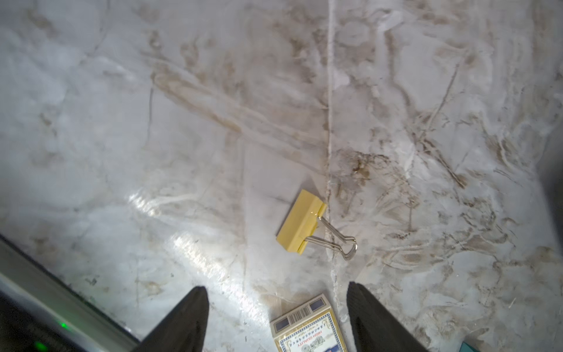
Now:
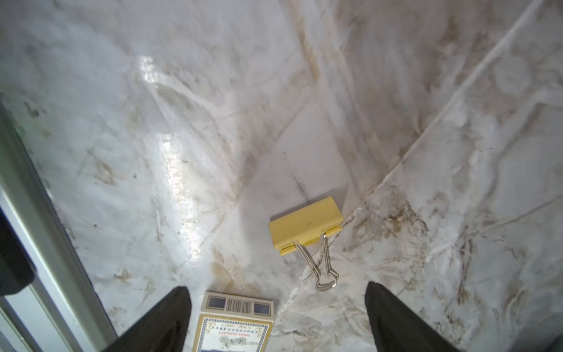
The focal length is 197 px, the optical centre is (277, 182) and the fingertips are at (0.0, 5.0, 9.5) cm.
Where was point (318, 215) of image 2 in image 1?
[302, 208]
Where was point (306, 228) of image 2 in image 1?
[300, 222]
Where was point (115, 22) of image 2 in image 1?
[110, 193]
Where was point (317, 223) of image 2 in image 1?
[303, 213]
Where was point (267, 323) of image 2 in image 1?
[327, 311]
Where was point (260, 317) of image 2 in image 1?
[319, 311]
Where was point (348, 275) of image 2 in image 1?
[361, 231]
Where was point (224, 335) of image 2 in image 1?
[303, 345]
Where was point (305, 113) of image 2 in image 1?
[248, 154]
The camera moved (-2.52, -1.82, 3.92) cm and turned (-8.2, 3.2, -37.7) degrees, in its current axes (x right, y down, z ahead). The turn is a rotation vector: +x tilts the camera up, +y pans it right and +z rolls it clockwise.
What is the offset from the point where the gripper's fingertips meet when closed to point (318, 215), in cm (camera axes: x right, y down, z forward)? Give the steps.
Match in image 1: (302, 208)
Lens distortion: small
Corrected for the turn = (302, 208) rotated by (8.2, -3.2, 37.7) degrees = (280, 188)
Shift in x = 280 - 318 = -38 px
Pixels from centre = 280 - 277 = 3 px
Depth = (focal length * move right - pixels from centre * move ahead) / shift = (197 * (-2.52) - 3 * 3.92) / (-38) = (-496.44 - 11.76) / (-38) = -508.2 / (-38) = 13.4 cm
Right of the camera = (x - centre x) * depth / focal length = (318 - 277) * 13.4 / 197 = 2.8 cm
Down from the camera = (y - centre y) * depth / focal length = (215 - 182) * 13.4 / 197 = 2.2 cm
Offset = (right, down, depth) - fingertips = (2.8, 2.2, 13.4) - (0.0, 5.0, 9.5) = (2.8, -2.8, 3.9) cm
Between the fingers? no
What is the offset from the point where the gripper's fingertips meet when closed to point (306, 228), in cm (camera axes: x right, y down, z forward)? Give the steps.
Match in image 1: (300, 222)
Lens distortion: small
Corrected for the turn = (300, 222) rotated by (8.2, -3.2, 37.7) degrees = (270, 197)
Shift in x = 270 - 306 = -36 px
Pixels from centre = 270 - 277 = -7 px
Depth = (focal length * move right - pixels from centre * move ahead) / shift = (197 * (-2.52) - (-7) * 3.92) / (-36) = (-496.44 - (-27.44)) / (-36) = -469 / (-36) = 13.0 cm
Right of the camera: about 1.9 cm
Down from the camera: about 2.8 cm
Offset = (right, down, depth) - fingertips = (1.9, 2.8, 13.0) - (0.0, 5.0, 9.5) = (1.9, -2.2, 3.5) cm
Between the fingers? no
